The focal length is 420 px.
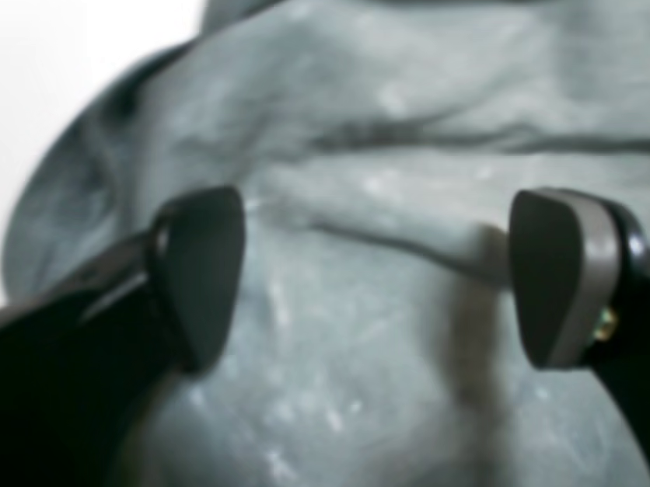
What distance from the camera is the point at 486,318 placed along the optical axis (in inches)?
4.36

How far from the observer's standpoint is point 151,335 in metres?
0.082

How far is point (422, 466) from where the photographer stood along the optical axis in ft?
0.357

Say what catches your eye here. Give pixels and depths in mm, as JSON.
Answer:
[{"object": "raised wrinkle", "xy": [404, 230], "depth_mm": 111}]

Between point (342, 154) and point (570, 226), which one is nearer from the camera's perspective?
point (570, 226)

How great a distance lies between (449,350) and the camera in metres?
0.111

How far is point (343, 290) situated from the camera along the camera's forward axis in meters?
0.114

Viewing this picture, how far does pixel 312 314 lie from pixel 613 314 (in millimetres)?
70

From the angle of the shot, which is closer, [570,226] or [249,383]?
[570,226]

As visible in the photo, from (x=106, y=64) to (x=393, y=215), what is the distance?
8.8 cm

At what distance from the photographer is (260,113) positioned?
11.1cm

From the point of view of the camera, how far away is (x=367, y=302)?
11.3 centimetres

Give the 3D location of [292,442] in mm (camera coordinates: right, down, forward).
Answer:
(-8, 50, 109)

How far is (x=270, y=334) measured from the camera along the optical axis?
0.112 meters

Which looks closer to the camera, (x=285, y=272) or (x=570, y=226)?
(x=570, y=226)

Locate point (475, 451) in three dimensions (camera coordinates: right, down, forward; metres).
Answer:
(0.040, 0.056, 0.109)

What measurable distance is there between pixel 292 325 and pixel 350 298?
0.054 ft

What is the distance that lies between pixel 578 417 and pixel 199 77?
134 millimetres
